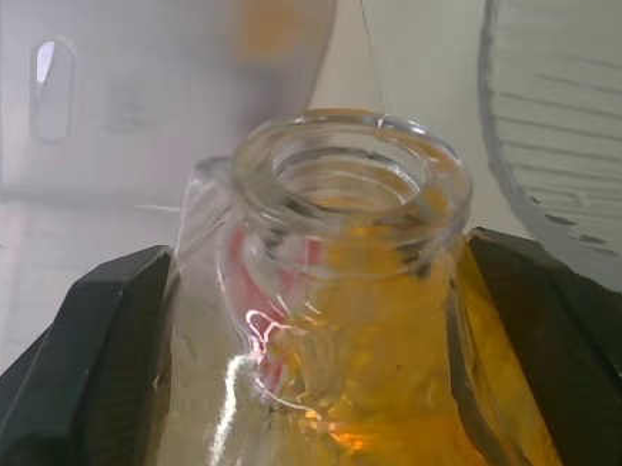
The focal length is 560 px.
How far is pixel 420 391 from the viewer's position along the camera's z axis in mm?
82

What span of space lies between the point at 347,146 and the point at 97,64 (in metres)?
0.31

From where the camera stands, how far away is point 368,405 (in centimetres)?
8.0

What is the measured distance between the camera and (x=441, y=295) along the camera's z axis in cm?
8.8

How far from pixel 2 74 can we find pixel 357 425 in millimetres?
360

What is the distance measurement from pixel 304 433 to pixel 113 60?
33.6cm

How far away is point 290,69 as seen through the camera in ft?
1.28

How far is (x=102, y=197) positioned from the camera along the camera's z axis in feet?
1.39

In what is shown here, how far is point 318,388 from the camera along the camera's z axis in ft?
0.26

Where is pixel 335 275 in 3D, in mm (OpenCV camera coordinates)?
(4, 6, 83)

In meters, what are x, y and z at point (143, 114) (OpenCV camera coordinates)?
(-0.116, -0.082, 0.384)

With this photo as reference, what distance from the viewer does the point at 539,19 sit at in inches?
2.88

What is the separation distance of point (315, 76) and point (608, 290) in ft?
1.14

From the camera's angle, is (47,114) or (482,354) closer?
(482,354)

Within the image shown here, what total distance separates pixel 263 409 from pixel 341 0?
1.191 ft

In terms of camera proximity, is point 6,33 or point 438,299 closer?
point 438,299

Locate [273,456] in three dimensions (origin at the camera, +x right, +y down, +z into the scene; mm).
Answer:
(-5, 29, 75)

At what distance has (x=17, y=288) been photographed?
32.2cm

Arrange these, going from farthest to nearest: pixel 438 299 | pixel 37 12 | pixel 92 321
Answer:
pixel 37 12 > pixel 438 299 > pixel 92 321

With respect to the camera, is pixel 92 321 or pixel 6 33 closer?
pixel 92 321

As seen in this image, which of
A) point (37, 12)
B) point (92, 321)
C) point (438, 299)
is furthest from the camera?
point (37, 12)

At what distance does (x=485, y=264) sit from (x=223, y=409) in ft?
0.15

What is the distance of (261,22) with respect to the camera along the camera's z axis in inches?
14.40
